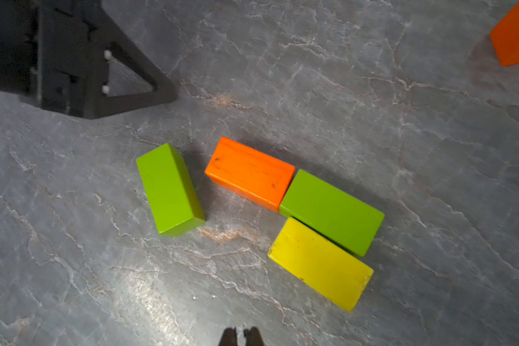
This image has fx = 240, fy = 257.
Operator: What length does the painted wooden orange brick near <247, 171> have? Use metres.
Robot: 0.059 m
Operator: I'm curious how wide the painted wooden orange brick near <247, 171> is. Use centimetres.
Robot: 3.2 cm
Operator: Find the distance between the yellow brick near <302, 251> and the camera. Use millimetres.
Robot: 158 mm
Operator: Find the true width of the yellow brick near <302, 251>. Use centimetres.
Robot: 2.9 cm
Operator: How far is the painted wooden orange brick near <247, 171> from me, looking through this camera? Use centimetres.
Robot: 17.5 cm
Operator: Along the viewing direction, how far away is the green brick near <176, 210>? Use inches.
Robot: 7.0 in
